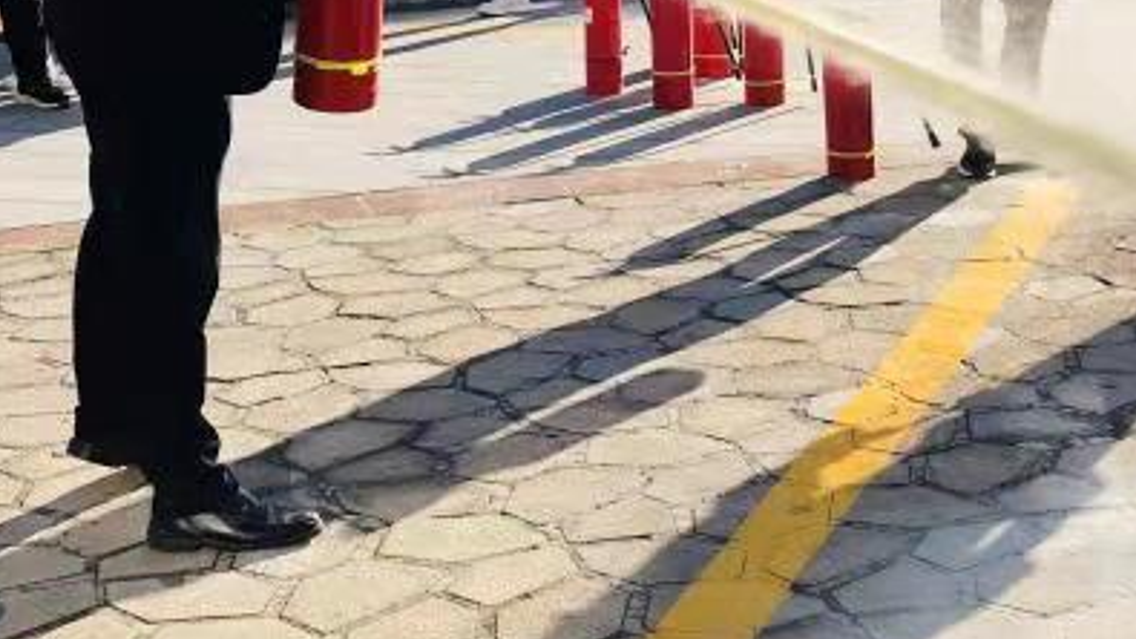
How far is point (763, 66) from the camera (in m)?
8.391
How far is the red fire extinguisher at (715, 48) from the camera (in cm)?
872.7
